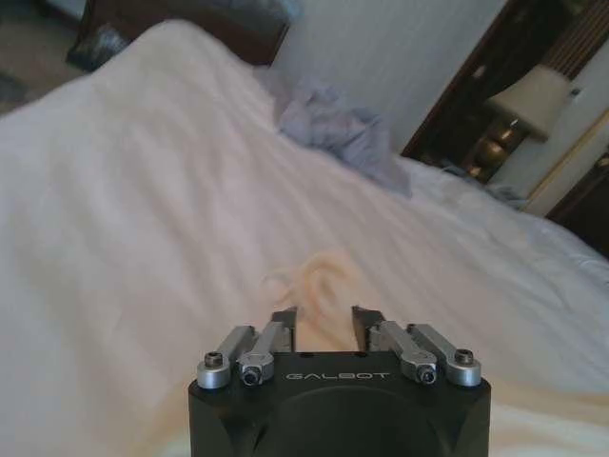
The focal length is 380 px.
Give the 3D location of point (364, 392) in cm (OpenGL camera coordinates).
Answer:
(1.7, -4.7, -11.0)

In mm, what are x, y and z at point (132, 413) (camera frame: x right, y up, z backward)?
(-85, -88, -183)

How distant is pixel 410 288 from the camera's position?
19.15 inches

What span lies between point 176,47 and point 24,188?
789mm

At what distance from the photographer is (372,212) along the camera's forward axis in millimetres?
646

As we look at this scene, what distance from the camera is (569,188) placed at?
6.848 ft

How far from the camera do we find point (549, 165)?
88.50 inches

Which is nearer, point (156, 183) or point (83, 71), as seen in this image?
point (156, 183)

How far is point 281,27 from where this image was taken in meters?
2.499

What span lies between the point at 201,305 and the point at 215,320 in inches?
0.62

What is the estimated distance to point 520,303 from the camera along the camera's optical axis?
683mm

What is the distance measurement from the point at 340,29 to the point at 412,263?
2.986 meters

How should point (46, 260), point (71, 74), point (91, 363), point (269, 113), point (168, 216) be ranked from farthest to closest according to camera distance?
point (71, 74), point (269, 113), point (168, 216), point (46, 260), point (91, 363)

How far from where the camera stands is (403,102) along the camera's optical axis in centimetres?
343.7

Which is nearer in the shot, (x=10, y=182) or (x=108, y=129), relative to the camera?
(x=10, y=182)

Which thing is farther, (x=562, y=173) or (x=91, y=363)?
(x=562, y=173)

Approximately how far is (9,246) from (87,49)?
8.449 ft

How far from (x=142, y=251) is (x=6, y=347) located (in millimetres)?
113

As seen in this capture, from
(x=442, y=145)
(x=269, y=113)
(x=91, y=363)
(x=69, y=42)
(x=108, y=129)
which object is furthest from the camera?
(x=442, y=145)

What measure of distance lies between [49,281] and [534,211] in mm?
2519

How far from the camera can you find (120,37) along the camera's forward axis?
7.769 ft

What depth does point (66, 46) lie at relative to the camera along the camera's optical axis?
2326 millimetres

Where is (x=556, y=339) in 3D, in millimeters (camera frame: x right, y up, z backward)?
(419, -178, -626)
